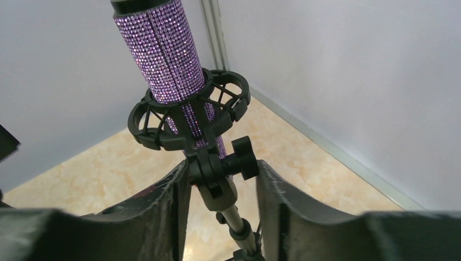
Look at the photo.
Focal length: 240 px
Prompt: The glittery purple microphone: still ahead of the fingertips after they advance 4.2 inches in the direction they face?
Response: nope

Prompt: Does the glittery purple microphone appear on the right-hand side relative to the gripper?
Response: nope

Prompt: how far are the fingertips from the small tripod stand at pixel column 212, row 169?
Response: 1.0 inches

